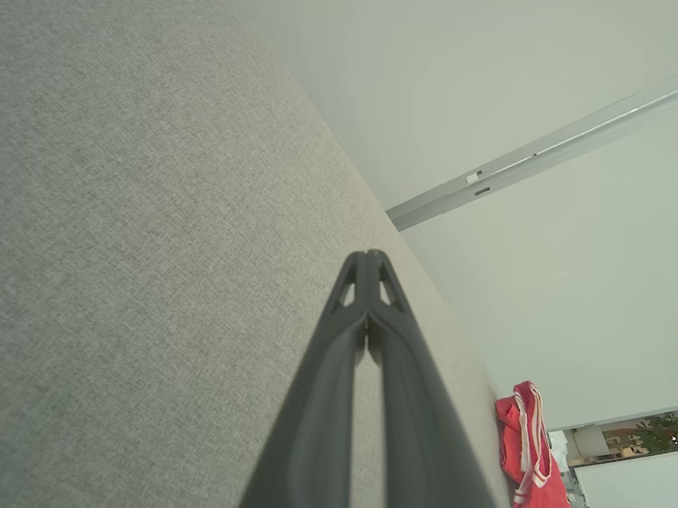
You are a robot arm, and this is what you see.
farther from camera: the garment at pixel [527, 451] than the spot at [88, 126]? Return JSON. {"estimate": true}
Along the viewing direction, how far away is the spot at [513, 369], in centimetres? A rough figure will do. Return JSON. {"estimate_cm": 110}
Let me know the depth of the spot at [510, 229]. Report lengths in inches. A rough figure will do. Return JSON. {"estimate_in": 33}
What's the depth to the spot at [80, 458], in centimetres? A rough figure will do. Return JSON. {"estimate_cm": 14}
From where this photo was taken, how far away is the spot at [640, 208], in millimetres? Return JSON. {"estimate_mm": 737}
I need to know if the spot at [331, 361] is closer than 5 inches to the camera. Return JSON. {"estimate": true}
